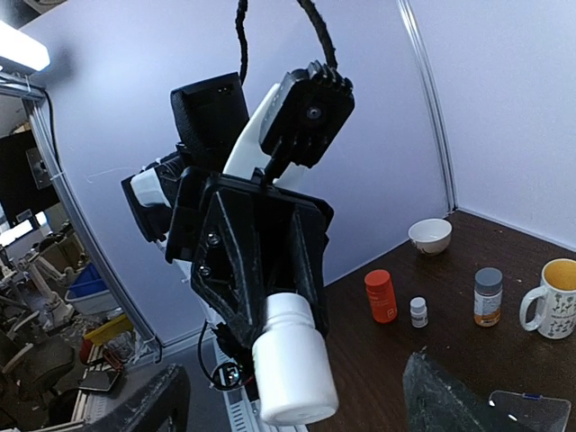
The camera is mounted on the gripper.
Q: Who is nearer to the camera, the small white bowl or the orange bottle?
A: The orange bottle.
Q: would the orange bottle be more than 3 centimetres across
A: Yes.
Q: Find the real distance, not the image one, between the small white bowl seen at x=425, y=231 and the orange bottle seen at x=379, y=281. Measure in cm. Round it. Don't use digits.
A: Thirty centimetres.
